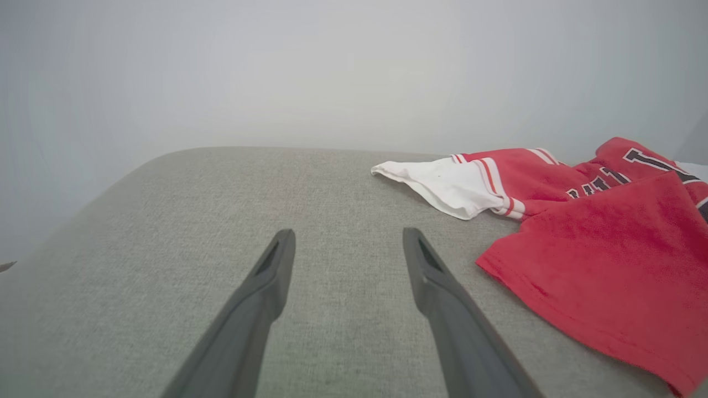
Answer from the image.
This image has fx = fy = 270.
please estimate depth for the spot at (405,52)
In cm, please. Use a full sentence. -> The spot at (405,52) sits 45.2 cm from the camera.
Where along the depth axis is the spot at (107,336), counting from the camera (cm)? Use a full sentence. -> The spot at (107,336) has a depth from the camera of 17.0 cm.
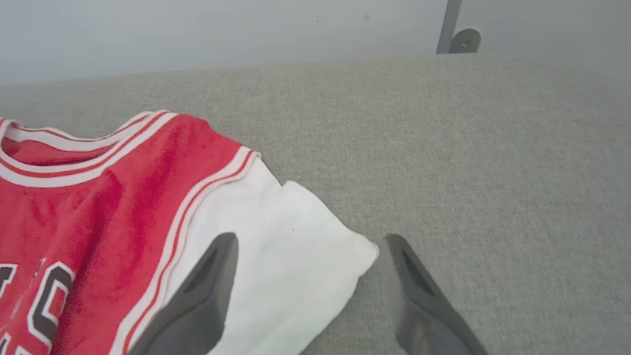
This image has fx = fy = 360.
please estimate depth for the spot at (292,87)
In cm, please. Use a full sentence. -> The spot at (292,87) sits 32.3 cm from the camera.
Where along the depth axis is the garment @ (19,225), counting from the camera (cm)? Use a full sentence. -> The garment @ (19,225) has a depth from the camera of 22.7 cm.
